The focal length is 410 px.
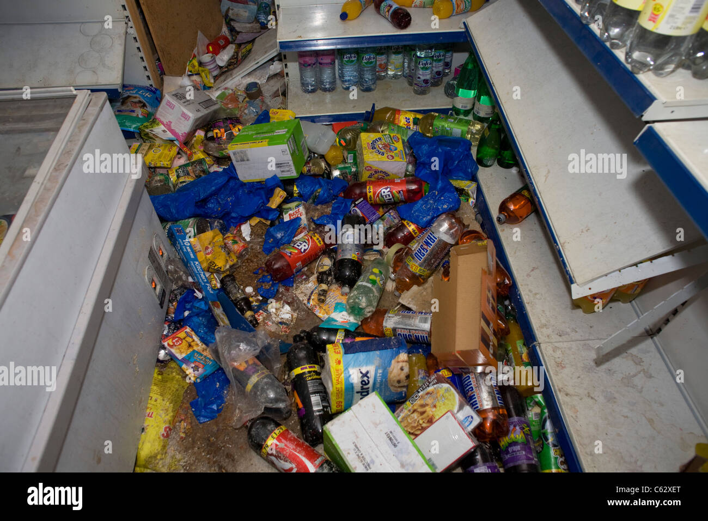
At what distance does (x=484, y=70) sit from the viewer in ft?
8.88

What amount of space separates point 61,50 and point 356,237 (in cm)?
315

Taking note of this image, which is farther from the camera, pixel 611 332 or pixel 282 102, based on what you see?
pixel 282 102

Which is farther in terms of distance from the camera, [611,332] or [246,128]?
[246,128]

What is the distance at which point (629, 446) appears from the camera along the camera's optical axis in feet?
5.77

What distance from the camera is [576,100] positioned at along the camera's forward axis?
210 centimetres

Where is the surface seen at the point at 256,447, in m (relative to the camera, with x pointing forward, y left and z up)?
(2.10, 0.50, -0.95)

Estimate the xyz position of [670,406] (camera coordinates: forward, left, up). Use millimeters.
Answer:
(1874, -1442, -664)

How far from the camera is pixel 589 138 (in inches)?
75.9

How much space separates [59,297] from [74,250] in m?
0.22

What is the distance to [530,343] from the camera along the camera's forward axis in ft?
7.23

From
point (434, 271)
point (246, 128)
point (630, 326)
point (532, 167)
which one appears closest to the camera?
point (630, 326)

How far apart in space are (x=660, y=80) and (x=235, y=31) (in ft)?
15.4

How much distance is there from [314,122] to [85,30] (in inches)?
84.6

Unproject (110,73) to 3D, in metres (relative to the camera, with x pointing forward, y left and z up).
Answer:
(3.54, 2.09, 1.61)

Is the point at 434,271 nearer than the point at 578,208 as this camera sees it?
No

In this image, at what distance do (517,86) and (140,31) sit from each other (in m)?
3.31

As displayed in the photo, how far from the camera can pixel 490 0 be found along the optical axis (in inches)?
138

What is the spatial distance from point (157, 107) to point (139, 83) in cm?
35

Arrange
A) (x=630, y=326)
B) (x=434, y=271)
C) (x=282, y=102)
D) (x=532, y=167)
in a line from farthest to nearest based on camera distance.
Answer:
(x=282, y=102), (x=434, y=271), (x=532, y=167), (x=630, y=326)

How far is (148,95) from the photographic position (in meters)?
3.83

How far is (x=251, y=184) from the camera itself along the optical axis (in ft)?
10.8

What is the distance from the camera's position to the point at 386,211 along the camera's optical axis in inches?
125
